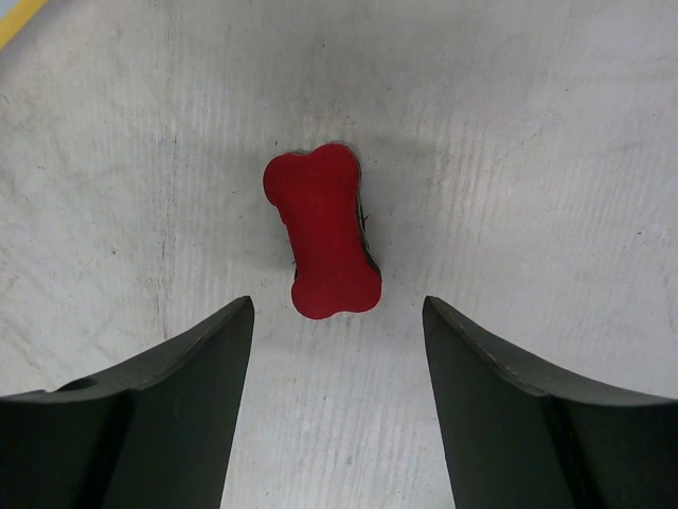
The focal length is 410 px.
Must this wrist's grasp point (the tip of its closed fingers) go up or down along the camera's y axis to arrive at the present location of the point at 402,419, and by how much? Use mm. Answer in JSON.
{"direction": "down", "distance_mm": 65}

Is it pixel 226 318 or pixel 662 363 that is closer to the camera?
pixel 226 318

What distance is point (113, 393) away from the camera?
2.55 inches

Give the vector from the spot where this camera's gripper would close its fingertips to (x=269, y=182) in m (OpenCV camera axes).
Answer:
(-0.027, -0.048, 0.015)

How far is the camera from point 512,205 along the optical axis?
0.587 ft

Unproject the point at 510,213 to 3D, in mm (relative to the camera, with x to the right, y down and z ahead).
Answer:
(74, -20, 180)

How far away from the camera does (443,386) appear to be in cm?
12.3

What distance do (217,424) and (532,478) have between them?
7.6 centimetres

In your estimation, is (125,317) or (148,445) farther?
(125,317)

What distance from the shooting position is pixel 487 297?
0.192 m

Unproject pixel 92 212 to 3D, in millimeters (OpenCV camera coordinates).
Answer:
(-116, -22, 193)

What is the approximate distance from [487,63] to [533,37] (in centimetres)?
1.9

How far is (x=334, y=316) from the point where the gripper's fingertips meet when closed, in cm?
5.1

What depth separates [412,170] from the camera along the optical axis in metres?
0.178

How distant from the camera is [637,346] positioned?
0.193 meters

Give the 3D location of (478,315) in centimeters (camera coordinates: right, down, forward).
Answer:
(6.5, 2.6, 19.5)

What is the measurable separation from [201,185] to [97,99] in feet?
0.186

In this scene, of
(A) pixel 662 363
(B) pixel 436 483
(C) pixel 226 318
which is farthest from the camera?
(B) pixel 436 483

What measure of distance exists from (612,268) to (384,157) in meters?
0.114

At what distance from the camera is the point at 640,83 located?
16.2cm

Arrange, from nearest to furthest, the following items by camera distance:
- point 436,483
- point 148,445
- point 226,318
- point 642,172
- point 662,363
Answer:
point 148,445
point 226,318
point 642,172
point 662,363
point 436,483

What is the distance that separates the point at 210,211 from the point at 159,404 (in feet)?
0.417

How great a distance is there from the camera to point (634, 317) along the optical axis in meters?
0.189

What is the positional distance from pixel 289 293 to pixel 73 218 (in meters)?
0.108

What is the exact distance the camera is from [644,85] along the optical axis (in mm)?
162

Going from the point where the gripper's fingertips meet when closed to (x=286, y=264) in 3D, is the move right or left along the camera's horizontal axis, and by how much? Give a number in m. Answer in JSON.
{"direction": "left", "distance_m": 0.024}
